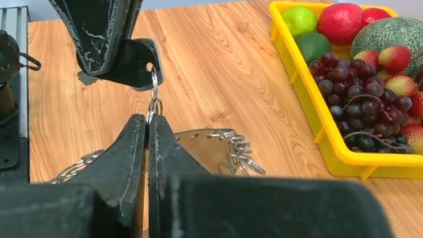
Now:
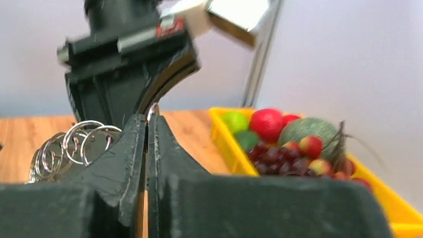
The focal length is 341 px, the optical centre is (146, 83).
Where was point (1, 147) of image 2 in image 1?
[38, 65]
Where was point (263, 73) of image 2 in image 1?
out of view
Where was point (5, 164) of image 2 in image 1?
[45, 79]
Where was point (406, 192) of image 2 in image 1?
out of view
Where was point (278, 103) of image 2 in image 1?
out of view
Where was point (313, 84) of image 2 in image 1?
out of view
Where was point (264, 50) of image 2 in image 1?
out of view
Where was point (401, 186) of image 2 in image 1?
out of view
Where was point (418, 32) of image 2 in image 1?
out of view
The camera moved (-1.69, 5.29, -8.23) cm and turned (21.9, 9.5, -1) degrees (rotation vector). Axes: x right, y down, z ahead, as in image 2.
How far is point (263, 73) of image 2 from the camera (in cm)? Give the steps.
Match in image 1: out of view, so can't triangulate
Depth by eye: about 99.4 cm
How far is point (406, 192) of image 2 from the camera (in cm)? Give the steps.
Match in image 1: out of view, so can't triangulate
Depth by eye: about 64.2 cm
